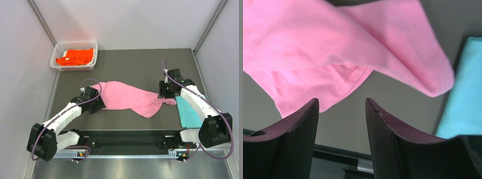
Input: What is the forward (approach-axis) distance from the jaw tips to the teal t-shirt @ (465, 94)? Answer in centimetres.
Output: 3.6 cm
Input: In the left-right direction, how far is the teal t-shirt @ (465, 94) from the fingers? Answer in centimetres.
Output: 15.2 cm right
